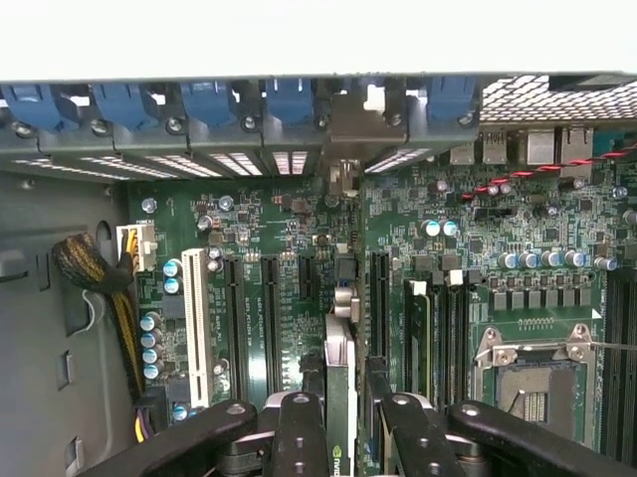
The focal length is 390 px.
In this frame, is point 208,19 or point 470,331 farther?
point 470,331

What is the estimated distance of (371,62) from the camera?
0.068m

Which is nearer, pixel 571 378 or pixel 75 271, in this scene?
pixel 75 271

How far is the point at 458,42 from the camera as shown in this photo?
0.225 ft

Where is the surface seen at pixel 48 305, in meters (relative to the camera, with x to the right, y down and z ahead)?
(-0.105, 0.024, 0.152)

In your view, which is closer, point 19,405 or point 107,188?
point 19,405

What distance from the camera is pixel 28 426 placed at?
0.139 metres

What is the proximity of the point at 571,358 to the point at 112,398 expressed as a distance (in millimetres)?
259

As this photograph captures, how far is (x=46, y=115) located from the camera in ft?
0.312

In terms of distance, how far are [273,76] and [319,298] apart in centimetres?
16.7

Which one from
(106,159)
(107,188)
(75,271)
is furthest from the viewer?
(107,188)

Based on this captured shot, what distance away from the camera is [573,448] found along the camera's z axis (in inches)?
3.16

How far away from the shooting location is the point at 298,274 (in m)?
0.221

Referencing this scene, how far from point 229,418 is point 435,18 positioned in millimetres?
96

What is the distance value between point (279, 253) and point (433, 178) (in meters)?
0.097

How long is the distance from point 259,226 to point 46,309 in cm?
10.5

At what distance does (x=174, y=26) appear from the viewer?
0.065 meters

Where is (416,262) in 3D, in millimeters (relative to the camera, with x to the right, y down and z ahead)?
(56, 11, 222)

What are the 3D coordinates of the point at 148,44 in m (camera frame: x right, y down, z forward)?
(-0.028, -0.034, 0.065)

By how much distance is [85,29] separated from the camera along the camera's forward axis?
6.4 centimetres

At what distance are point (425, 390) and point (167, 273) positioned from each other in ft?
0.499

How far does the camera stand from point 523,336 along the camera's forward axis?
0.760ft

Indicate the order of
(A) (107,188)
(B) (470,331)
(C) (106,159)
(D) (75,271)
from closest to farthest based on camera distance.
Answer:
(C) (106,159)
(D) (75,271)
(A) (107,188)
(B) (470,331)
